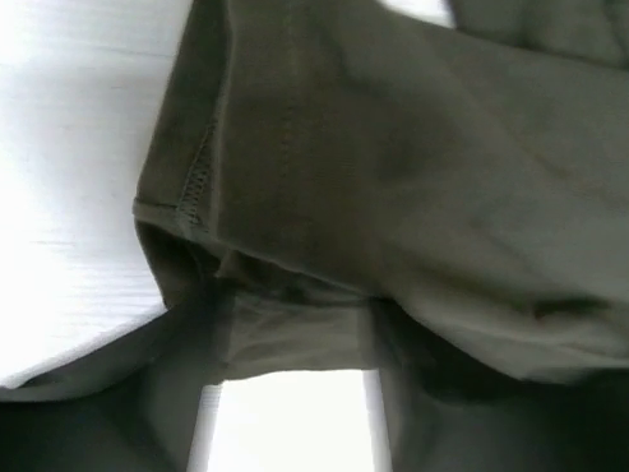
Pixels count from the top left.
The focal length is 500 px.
Guess how far the stitched hem located at x=295, y=332 is from the lens. The stitched hem located at x=295, y=332 sits about 0.174 metres away.
Estimate the distance from the camera to the spot at pixel x=306, y=56. That's 0.115 metres.
Which is more close to camera, the spot at pixel x=620, y=290 or the spot at pixel x=578, y=342? The spot at pixel x=620, y=290 is in front.
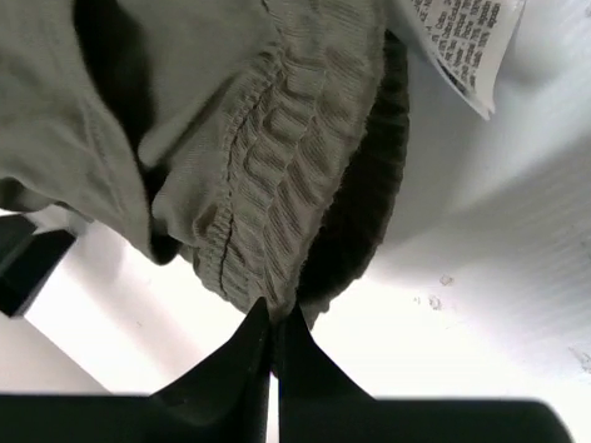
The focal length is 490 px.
Guess how far the gathered elastic waistband located at x=274, y=159 is from the lens. The gathered elastic waistband located at x=274, y=159 sits about 0.147 metres away.
Estimate the distance from the camera to the white printed label located at x=456, y=28. That's 0.117 metres.
Which is more close to camera, the spot at pixel x=157, y=240 or the spot at pixel x=314, y=203? The spot at pixel x=314, y=203 is in front.
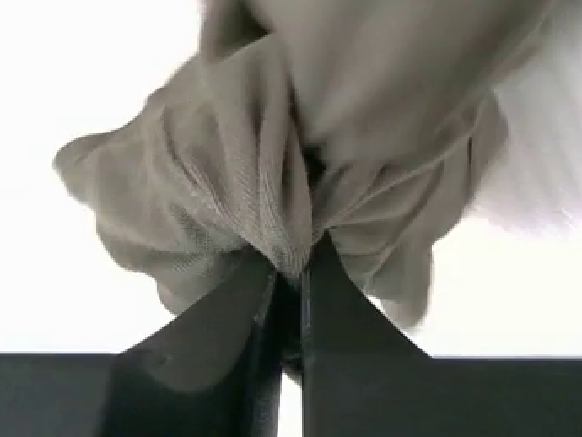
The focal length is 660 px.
Guess how far the spot at pixel x=130, y=44 is from the lens. The spot at pixel x=130, y=44 sits about 0.403 metres away.
Estimate the distance from the camera to the spot at pixel x=78, y=56. That's 0.414 metres.
Which is more close to camera, the spot at pixel x=255, y=245 or the spot at pixel x=496, y=272? The spot at pixel x=255, y=245 is in front.
